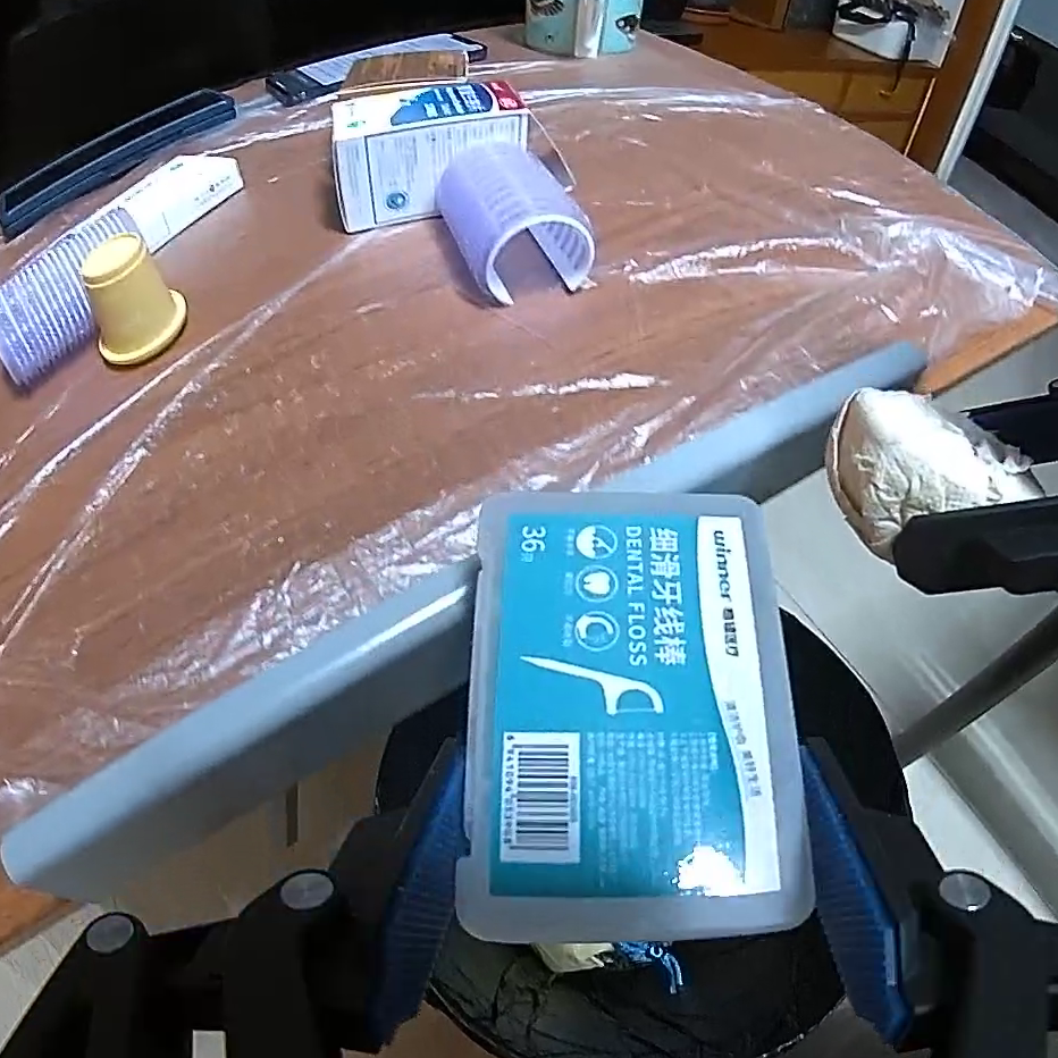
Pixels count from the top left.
Once the photo is flipped top to bottom, which side of the frame holds the black-lined bin at [849, 715], left or right?
Answer:
right
If the black-lined bin at [849, 715] had to be moved to sit on the centre marker, should it go right or left?
Answer:
left
